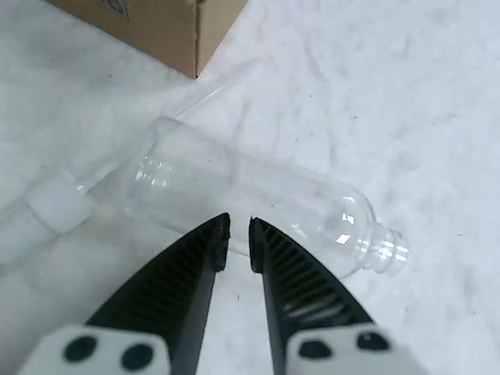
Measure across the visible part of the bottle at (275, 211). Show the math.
True size ≈ 14.3 cm
Opposite edges: (132, 159), (406, 259)
Size in the image = √((406 - 132)² + (259 - 159)²) = 292 px
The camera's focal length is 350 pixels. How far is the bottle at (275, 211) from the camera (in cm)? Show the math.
Distance = focal length × true size / size in the image = 350 × 14.3 / 292 = 17.1 cm
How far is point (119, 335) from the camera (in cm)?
7.6
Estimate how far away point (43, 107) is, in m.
0.163
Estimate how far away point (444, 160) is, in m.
0.199
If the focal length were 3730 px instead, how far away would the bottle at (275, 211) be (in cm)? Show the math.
Distance = focal length × true size / size in the image = 3730 × 14.3 / 292 = 182.7 cm
